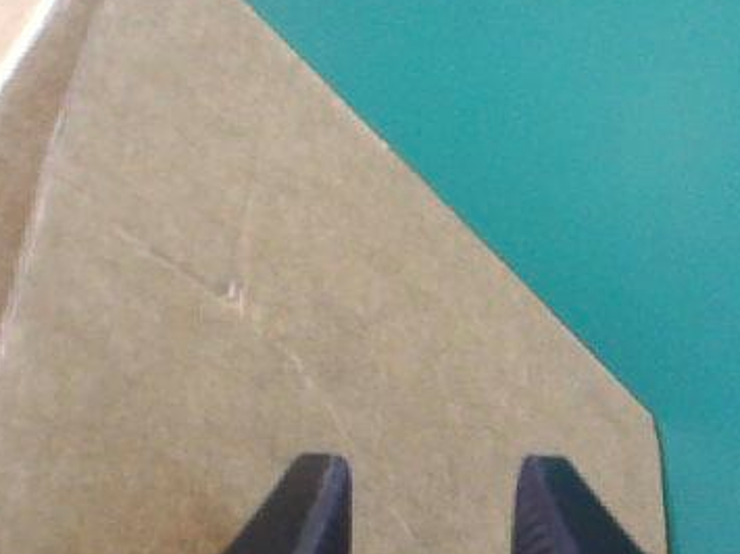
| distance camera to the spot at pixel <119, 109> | 12 cm |
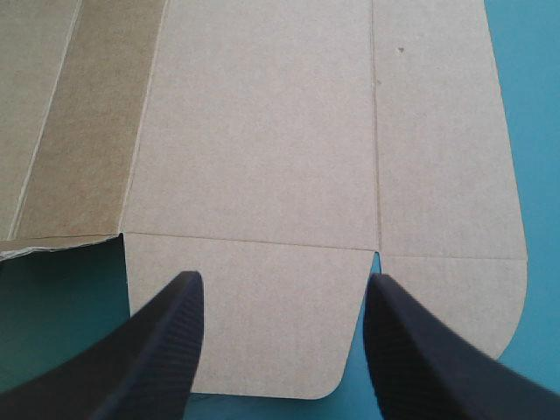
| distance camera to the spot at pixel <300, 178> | 33 cm |
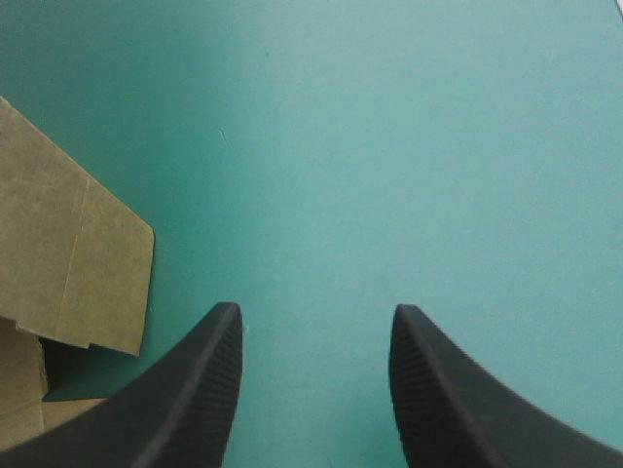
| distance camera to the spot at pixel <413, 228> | 36 cm |
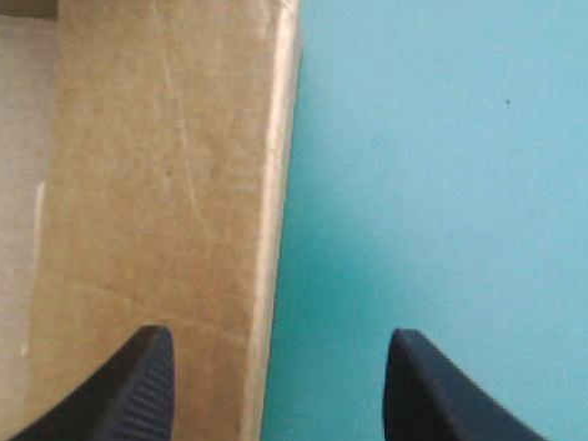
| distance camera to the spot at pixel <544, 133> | 23 cm |
